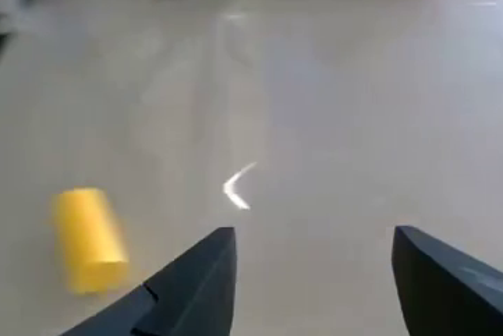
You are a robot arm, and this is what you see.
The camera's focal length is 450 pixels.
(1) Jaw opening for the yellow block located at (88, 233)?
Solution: 3.6 centimetres.
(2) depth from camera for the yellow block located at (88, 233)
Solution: 26.9 centimetres.
